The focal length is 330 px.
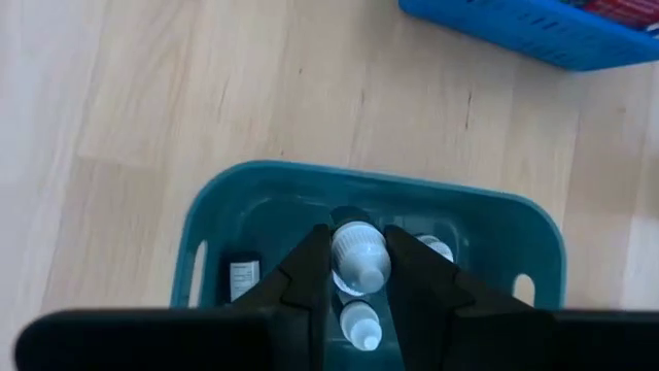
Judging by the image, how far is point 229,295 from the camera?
16.3 cm

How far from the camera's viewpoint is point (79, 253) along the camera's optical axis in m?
0.170

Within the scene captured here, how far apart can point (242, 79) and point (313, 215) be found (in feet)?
0.275

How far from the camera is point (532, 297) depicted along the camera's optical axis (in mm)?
155

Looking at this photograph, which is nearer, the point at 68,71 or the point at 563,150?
the point at 68,71

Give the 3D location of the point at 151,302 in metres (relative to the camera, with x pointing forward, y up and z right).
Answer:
(0.174, -0.062, -0.092)

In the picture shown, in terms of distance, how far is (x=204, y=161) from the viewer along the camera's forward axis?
0.588 feet

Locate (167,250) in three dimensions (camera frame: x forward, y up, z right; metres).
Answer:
(0.176, -0.035, -0.084)

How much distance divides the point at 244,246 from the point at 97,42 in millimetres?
131

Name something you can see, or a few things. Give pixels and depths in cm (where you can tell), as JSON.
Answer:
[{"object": "grey-blue tray", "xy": [237, 201]}, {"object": "small white-capped bottle", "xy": [359, 256], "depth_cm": 8.6}]

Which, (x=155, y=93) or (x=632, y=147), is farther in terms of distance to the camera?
(x=632, y=147)

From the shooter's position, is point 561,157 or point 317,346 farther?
point 561,157

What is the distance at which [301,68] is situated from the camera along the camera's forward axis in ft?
0.613

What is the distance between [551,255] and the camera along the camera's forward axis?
14.3 centimetres

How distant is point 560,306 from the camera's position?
0.140 metres

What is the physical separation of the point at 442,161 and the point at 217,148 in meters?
0.128

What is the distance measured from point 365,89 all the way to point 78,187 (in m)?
0.161

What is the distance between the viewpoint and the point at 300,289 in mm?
65
